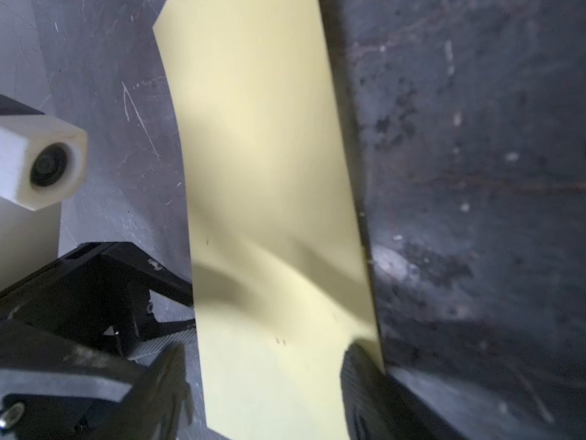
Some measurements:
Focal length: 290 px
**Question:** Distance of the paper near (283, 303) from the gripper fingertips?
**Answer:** 23 mm.

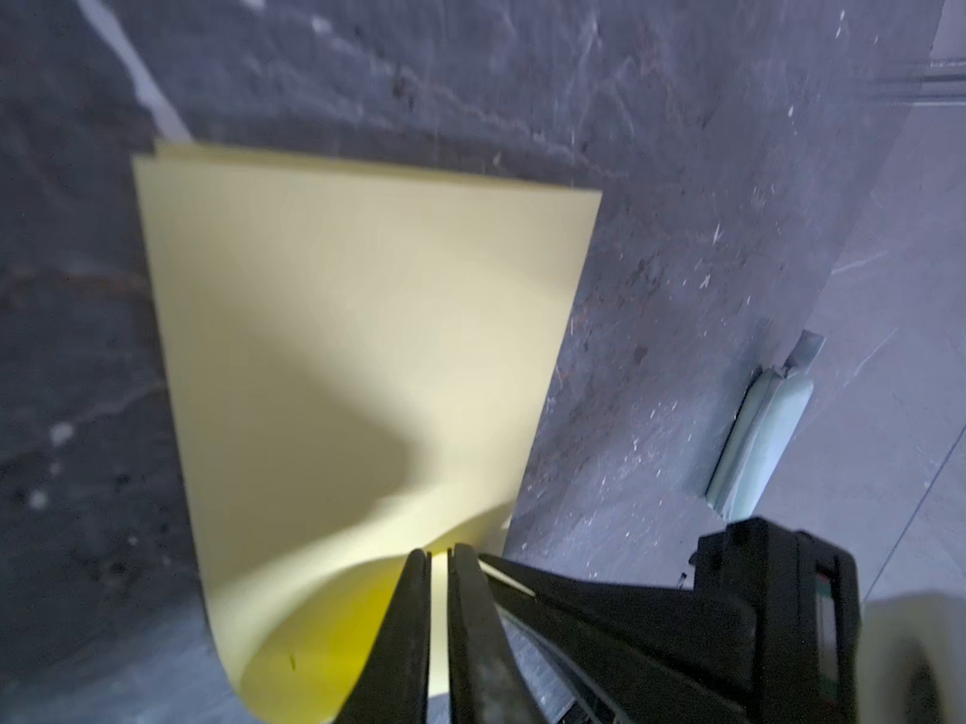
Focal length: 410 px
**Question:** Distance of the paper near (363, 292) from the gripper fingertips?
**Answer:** 64 mm.

